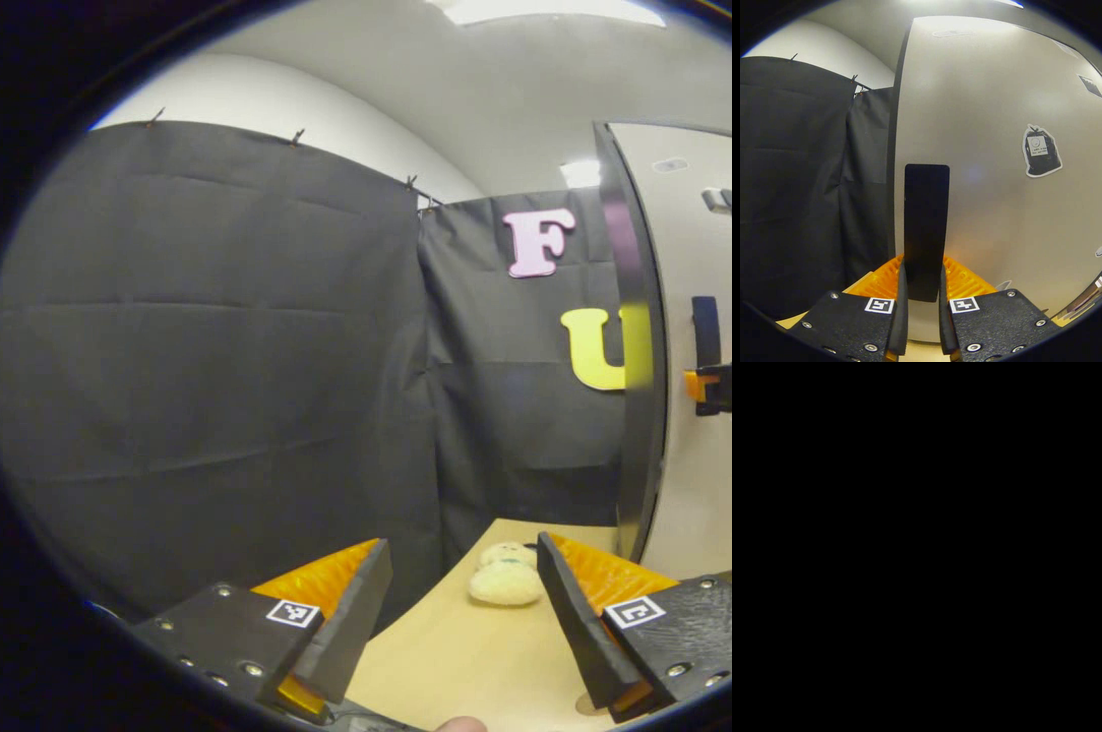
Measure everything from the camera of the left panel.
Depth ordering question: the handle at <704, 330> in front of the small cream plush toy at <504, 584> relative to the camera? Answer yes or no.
Yes.
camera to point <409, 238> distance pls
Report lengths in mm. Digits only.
1359
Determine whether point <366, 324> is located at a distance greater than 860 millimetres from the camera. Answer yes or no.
Yes.
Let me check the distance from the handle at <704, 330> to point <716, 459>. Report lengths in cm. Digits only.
20.6
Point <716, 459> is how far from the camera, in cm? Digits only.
21.6
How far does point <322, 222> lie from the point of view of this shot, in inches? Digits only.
39.6
